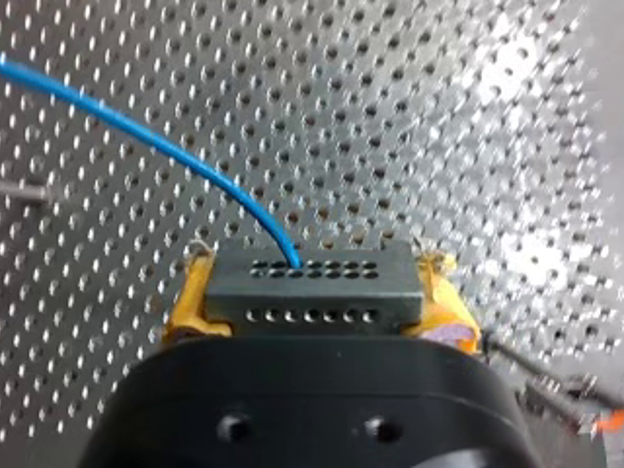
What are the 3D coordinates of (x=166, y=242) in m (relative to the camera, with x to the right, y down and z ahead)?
(-0.100, 0.006, 0.406)

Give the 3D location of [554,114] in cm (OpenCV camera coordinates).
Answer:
(16.3, -8.0, 39.7)

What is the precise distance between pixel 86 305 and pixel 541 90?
1.120ft

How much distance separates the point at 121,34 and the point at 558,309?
1.149ft

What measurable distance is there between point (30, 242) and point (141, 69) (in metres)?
0.142

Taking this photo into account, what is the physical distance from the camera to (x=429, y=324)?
0.116 meters

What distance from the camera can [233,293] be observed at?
11.4cm

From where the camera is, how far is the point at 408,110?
399 mm

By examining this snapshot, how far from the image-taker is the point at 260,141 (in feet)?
1.324

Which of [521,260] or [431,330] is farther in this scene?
[521,260]

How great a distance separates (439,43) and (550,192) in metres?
0.124

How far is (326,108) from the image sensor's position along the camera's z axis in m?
0.401

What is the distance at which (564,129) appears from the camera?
39.7cm

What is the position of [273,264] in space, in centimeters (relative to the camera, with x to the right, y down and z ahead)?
(-0.8, 0.6, 12.2)

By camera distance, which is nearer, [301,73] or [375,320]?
[375,320]

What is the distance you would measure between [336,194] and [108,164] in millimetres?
158

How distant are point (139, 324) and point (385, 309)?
0.323 meters

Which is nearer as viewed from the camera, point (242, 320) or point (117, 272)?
point (242, 320)

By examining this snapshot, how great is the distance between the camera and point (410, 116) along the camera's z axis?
399 mm

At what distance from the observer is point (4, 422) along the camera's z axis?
40.5 centimetres

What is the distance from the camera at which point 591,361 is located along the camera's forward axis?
0.391 m
